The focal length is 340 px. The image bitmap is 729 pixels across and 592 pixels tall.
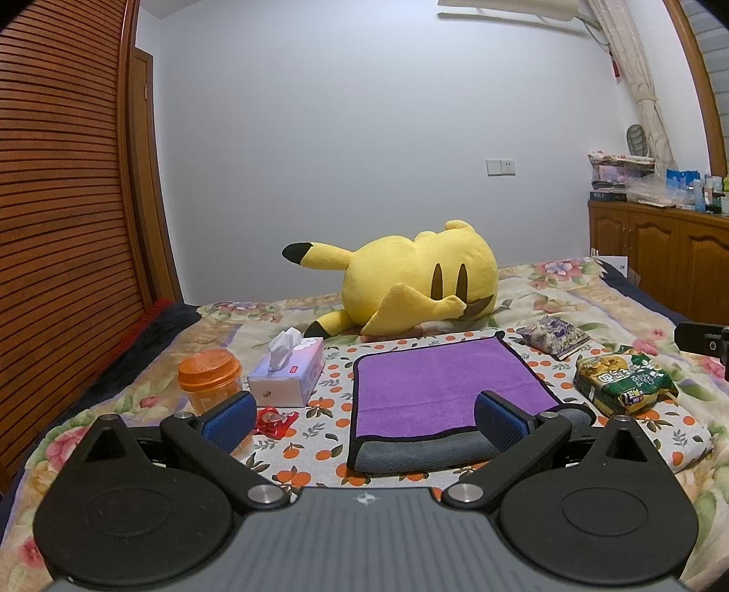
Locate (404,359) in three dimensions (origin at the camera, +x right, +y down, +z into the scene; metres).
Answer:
(0.068, 0.080, 0.620)

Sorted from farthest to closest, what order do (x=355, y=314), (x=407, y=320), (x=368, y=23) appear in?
1. (x=368, y=23)
2. (x=355, y=314)
3. (x=407, y=320)

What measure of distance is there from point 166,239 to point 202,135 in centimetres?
65.5

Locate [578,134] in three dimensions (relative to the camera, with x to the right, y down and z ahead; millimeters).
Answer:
(1281, -1105, 1549)

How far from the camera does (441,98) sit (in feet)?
5.07

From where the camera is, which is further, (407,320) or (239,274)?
(239,274)

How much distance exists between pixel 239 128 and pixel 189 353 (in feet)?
4.80

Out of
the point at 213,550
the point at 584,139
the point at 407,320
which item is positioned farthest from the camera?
the point at 584,139

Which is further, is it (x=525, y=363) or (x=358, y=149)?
(x=358, y=149)

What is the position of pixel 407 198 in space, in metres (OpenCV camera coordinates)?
(0.213, -0.624, 1.734)

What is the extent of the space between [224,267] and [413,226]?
3.642 feet

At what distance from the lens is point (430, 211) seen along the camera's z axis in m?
1.75

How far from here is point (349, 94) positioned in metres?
1.55

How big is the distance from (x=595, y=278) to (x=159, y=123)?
239.4 centimetres

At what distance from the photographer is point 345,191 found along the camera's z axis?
172.4cm

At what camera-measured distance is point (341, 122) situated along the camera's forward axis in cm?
160.2

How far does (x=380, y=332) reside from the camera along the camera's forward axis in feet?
2.47

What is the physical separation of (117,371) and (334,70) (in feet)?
5.77

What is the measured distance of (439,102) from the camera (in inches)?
61.23

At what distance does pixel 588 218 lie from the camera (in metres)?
1.71

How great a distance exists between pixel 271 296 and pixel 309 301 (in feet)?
2.87

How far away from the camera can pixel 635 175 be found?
1329 millimetres

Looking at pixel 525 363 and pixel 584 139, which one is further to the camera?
pixel 584 139
